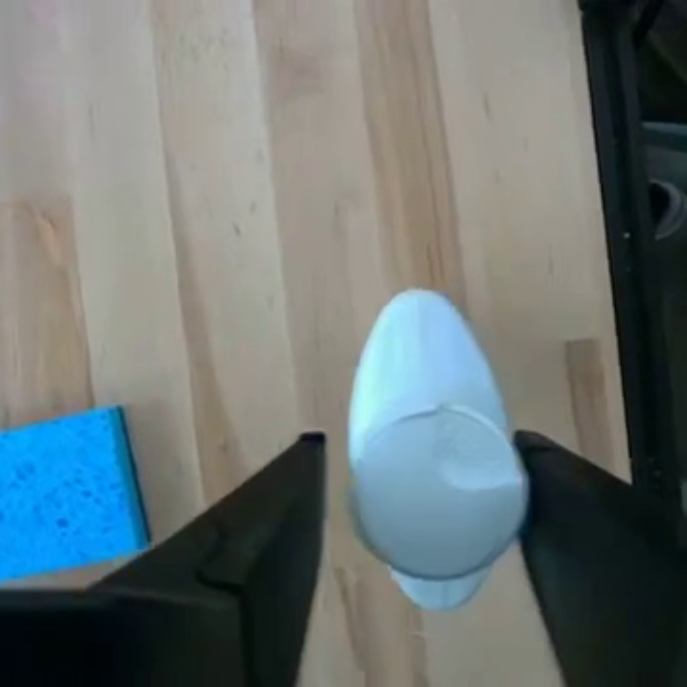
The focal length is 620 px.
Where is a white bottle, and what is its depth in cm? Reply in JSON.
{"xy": [422, 449], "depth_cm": 8.7}
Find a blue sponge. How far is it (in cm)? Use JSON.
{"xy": [12, 491], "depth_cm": 25.5}
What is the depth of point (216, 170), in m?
0.269
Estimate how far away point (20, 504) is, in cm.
25.5
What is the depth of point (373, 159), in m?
0.268
